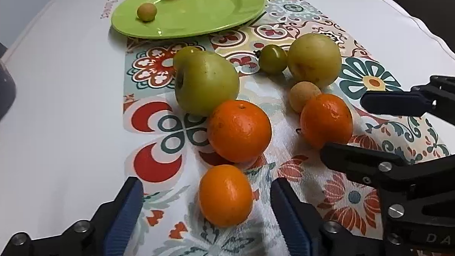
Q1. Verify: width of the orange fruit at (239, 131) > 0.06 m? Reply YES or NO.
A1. NO

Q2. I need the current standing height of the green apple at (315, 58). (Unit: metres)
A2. 0.044 m

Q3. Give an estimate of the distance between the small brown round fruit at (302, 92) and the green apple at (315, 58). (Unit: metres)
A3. 0.031 m

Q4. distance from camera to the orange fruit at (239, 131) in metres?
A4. 0.133 m

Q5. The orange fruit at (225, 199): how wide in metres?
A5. 0.028 m

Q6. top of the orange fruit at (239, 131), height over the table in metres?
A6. 0.035 m

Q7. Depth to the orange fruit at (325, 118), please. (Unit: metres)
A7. 0.133 m

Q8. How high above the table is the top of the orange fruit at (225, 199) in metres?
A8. 0.027 m

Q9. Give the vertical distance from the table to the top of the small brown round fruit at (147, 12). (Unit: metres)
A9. 0.028 m

